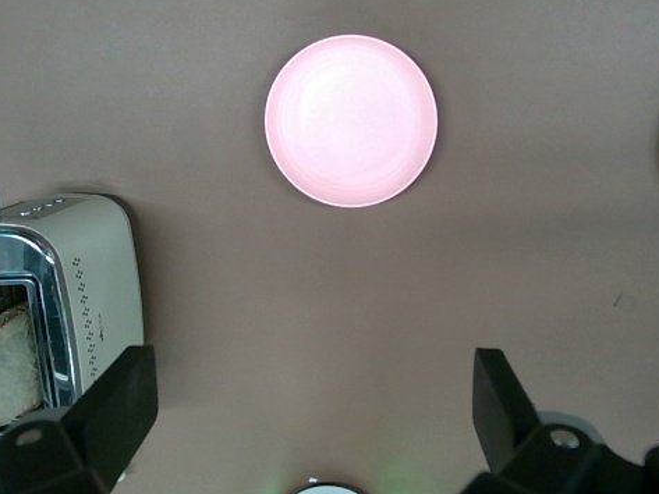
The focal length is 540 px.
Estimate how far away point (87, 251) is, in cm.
55.7
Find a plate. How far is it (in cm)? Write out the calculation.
Location: (351, 109)
Edge pixels: (265, 121), (436, 121)
Span in pixels = 436 - 265 = 171 px
True span: about 20.0 cm
Depth = focal length * true span / span in pixels = 540 * 20.0 / 171 = 63.2 cm
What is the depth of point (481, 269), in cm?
66.9
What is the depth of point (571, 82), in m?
0.630
